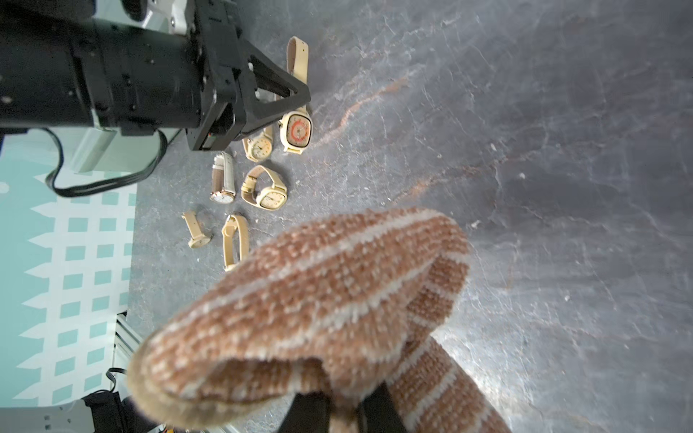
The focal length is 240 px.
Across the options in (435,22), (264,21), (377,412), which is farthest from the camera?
(264,21)

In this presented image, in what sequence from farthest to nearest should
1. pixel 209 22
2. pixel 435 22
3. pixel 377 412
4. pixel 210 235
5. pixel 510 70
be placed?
pixel 210 235, pixel 435 22, pixel 510 70, pixel 209 22, pixel 377 412

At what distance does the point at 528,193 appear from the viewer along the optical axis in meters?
0.19

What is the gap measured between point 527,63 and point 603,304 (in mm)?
170

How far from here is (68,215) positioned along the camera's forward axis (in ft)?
1.76

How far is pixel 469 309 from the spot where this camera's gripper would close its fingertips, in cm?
15.4

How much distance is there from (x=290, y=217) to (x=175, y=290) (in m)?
0.32

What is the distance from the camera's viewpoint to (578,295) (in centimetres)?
16.8

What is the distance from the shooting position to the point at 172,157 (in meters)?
0.50

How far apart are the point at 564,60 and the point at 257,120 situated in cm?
23.2

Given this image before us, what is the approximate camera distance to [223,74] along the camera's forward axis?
5.85 inches

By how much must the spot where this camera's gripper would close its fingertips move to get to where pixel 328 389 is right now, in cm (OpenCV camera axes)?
(-0.4, -0.7, -3.2)

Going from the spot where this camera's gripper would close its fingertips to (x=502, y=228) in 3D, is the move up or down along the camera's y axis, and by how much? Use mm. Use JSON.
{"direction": "up", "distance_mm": 37}

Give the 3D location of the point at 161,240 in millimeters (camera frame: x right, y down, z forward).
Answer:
(-377, 59, 511)

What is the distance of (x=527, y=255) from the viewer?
7.26 inches

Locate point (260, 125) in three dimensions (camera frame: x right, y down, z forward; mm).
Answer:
(-67, -66, 201)

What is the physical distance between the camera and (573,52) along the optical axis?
176 millimetres

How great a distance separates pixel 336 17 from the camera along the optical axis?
0.952 ft

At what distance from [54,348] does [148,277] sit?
0.25 meters

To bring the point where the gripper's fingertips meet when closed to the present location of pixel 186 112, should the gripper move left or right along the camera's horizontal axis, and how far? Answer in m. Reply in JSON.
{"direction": "left", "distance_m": 0.106}

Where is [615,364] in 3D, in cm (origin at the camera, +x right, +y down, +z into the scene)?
(17.9, 9.4, 15.8)

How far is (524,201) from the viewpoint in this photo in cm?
18.7

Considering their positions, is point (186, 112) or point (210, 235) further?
point (210, 235)

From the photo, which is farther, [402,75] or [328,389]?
[402,75]

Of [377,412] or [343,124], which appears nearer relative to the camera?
[377,412]

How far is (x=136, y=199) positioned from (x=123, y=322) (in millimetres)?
286

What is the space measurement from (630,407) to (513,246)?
0.11m
